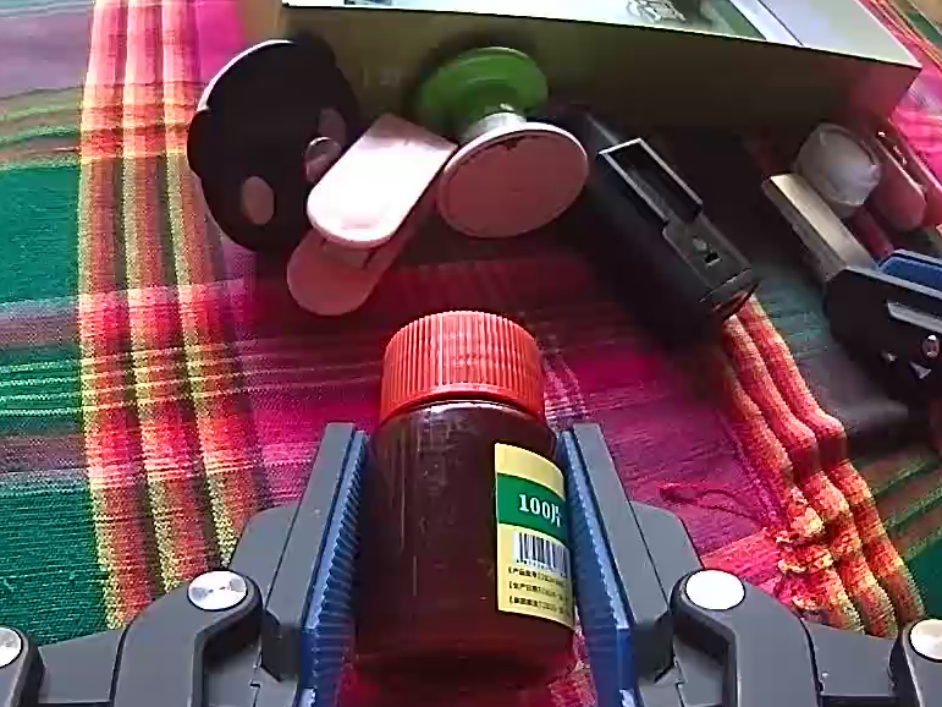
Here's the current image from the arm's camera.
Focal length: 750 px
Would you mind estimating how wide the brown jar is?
2.8 centimeters.

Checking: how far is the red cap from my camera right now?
11.6 centimeters.

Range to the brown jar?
9.3 centimeters.

